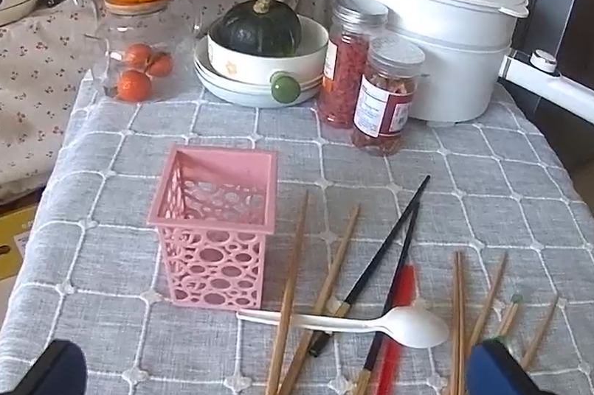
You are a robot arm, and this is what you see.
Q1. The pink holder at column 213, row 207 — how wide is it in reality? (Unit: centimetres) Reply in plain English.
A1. The real width of the pink holder at column 213, row 207 is roughly 7 centimetres.

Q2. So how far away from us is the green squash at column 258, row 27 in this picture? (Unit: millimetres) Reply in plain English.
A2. The z-distance from the camera to the green squash at column 258, row 27 is 491 millimetres.

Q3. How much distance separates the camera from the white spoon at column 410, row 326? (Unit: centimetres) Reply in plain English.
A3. In this image, the depth of the white spoon at column 410, row 326 is roughly 31 centimetres.

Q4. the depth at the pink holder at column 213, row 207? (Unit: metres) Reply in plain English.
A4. The distance from the camera to the pink holder at column 213, row 207 is 0.35 metres.

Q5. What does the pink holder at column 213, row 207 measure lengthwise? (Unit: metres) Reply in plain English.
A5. The length of the pink holder at column 213, row 207 is about 0.12 metres.

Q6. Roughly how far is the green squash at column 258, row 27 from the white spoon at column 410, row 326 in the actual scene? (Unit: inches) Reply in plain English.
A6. The white spoon at column 410, row 326 lies at a distance from the green squash at column 258, row 27 of about 14 inches.

